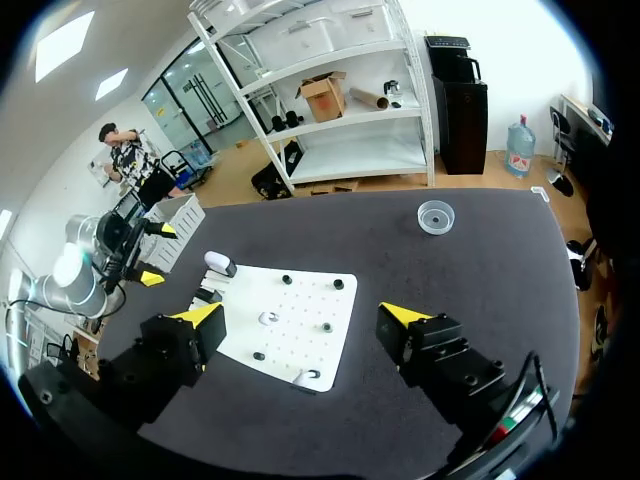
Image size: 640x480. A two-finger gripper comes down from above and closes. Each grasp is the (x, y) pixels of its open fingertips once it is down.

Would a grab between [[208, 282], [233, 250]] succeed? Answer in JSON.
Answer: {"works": true}

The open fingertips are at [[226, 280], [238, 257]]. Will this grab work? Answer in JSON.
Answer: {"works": true}

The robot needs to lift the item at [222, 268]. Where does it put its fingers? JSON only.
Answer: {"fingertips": [[213, 282], [230, 251]]}

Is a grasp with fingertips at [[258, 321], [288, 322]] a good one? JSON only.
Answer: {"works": true}

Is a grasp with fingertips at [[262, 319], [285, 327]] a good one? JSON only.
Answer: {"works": true}

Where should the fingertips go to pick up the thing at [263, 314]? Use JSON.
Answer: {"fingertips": [[259, 324], [286, 321]]}

